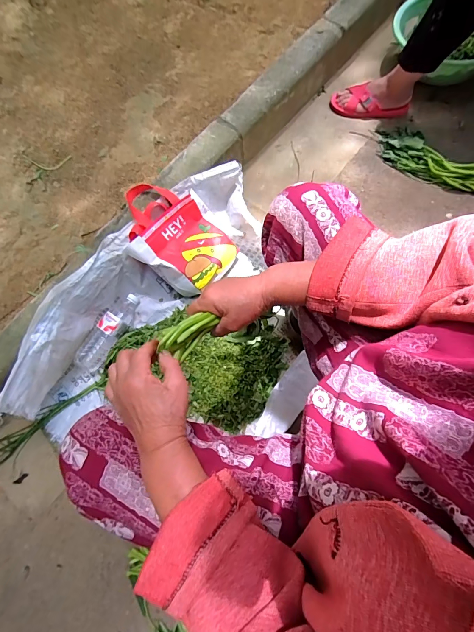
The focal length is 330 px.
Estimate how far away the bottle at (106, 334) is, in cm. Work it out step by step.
Edges: (132, 293), (83, 368)
True size ≈ 22.9 cm
Apparent size = √((132 - 83)² + (368 - 293)²) = 90 px
Depth = focal length × true size / apparent size = 330 × 22.9 / 90 = 84.0 cm
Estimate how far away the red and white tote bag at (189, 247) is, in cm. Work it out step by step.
Edges: (128, 189), (213, 281)
True size ≈ 32.0 cm
Apparent size = √((213 - 128)² + (281 - 189)²) = 125 px
Depth = focal length × true size / apparent size = 330 × 32.0 / 125 = 84.5 cm
